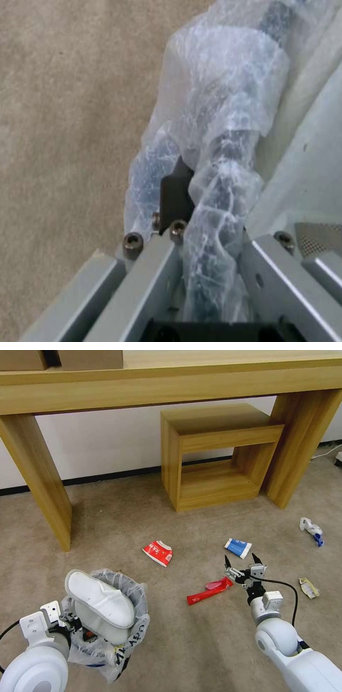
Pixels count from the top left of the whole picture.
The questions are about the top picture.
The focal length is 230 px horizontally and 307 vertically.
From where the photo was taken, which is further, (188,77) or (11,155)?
(11,155)

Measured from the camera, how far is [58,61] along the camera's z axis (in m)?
0.451

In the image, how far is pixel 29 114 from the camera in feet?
1.403

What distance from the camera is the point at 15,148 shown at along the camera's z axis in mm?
412

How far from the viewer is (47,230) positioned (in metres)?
0.382

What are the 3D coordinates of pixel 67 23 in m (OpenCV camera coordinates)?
(-0.209, -0.225, 0.466)

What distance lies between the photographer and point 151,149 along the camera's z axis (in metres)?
0.154

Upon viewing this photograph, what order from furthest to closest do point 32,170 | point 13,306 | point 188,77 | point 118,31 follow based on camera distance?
point 118,31
point 32,170
point 13,306
point 188,77

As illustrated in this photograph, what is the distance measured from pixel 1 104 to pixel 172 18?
357mm

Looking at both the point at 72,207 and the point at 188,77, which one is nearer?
the point at 188,77

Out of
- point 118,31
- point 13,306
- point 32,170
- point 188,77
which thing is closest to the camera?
point 188,77

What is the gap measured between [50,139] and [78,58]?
13.3cm

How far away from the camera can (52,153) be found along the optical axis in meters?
0.414

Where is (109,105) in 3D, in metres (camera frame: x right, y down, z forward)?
(-0.117, -0.093, 0.437)

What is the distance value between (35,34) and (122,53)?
178 millimetres

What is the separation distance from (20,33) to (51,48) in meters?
0.067

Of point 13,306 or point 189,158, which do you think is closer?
point 189,158

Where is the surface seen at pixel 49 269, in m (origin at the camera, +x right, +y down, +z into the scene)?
(-0.196, 0.118, 0.368)

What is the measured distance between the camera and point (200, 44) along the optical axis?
0.436ft

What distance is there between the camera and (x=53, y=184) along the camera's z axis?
0.401 meters

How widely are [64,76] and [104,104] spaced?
9.1 cm

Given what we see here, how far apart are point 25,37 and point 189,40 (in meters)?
0.458

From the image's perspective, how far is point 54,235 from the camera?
0.381 m
